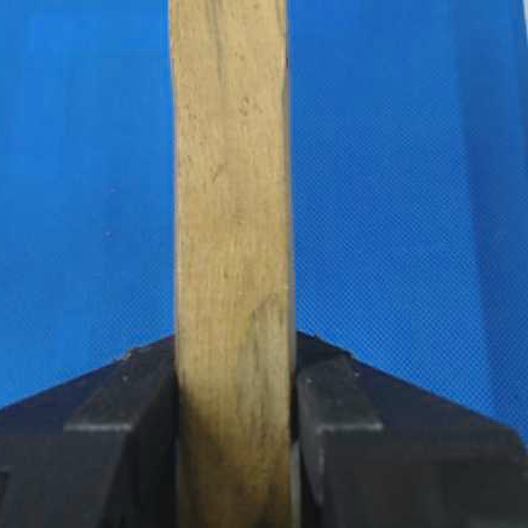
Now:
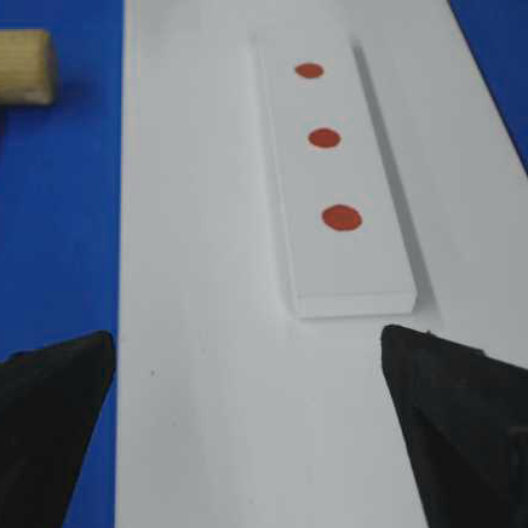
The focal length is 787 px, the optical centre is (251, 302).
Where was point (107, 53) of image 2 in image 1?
[485, 35]
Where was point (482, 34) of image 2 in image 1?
out of view
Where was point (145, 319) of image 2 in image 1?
out of view
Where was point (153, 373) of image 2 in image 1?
out of view
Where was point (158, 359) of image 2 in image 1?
out of view
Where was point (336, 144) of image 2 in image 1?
out of view
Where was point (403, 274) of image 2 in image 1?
out of view
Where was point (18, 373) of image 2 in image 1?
on the gripper
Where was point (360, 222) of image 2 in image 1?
out of view
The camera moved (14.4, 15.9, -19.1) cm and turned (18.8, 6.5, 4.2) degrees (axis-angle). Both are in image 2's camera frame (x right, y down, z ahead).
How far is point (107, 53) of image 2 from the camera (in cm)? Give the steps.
Same point in image 1: (485, 35)
Lens distortion: small
Without the rotation = (485, 35) rotated by (-18.8, -6.5, -4.2) degrees = (371, 294)
Shift in x = 371 − 107 = 264 px
Pixels from centre = 371 − 251 = 120 px
Depth = (focal length × move right − pixels from centre × move ahead) / shift = (787 × 14.4 − 120 × (-19.1)) / 264 = (11332.8 − (-2292)) / 264 = 13624.8 / 264 = 51.6 cm
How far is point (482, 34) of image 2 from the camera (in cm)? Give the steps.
Same point in image 1: out of view, so can't triangulate
Estimated depth ≈ 53.6 cm
